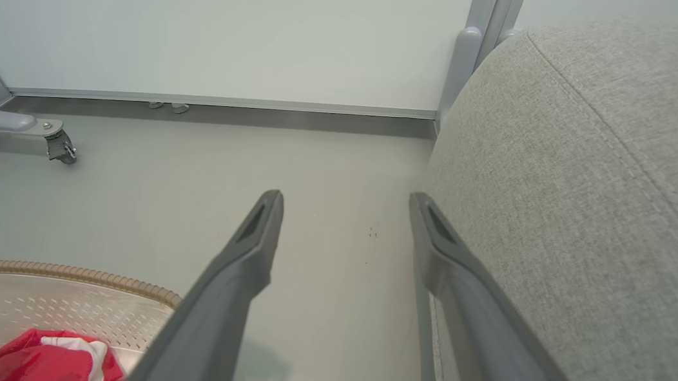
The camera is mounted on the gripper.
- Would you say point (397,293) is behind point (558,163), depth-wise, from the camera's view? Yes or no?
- Yes.
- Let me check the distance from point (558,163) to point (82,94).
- Approximately 84.2 cm.
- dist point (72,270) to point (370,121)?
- Approximately 57.1 cm.
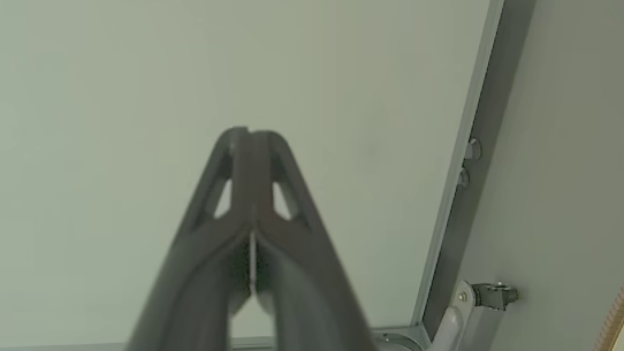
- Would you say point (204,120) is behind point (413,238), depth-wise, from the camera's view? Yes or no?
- No.
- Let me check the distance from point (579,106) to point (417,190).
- Approximately 28.5 cm.
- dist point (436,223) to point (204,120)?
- Approximately 44.3 cm.
